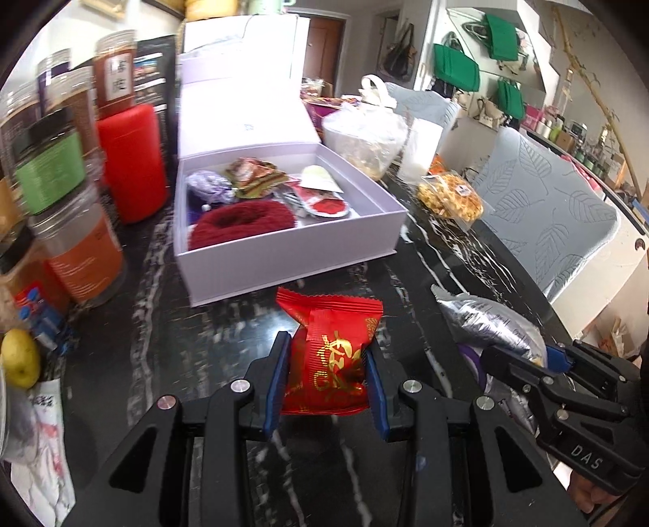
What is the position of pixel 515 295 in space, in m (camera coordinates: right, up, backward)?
(0.262, -0.028, -0.264)

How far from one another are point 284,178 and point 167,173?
24.0cm

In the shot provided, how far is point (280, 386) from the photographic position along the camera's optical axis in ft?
0.288

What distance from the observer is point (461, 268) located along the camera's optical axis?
0.284m

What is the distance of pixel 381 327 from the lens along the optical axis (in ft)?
0.690

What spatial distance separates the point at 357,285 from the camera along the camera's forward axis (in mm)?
242

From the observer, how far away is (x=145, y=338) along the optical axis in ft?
0.552

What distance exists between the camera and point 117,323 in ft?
0.557

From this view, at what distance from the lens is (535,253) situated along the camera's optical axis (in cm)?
44.3

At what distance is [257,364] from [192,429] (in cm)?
3.8

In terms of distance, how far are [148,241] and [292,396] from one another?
0.864ft

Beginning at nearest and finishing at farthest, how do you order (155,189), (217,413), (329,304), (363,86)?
(217,413), (329,304), (155,189), (363,86)

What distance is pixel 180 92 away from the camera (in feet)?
1.047

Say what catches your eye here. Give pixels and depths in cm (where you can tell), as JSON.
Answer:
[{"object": "yellow fruit", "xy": [18, 359]}, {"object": "red snack packet", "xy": [331, 361], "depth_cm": 9.3}, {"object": "red fuzzy ring", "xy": [241, 221]}, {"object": "purple pouch", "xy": [207, 187], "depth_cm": 27.4}, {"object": "red canister", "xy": [132, 162], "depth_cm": 21.5}, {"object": "open lilac box", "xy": [284, 260], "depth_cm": 21.3}]

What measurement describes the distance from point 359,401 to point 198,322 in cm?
15.1

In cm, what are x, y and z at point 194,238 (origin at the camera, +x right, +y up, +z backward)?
(-11.1, 3.1, -19.4)

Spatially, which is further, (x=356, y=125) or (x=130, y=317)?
(x=356, y=125)

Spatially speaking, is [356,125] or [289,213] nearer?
[289,213]
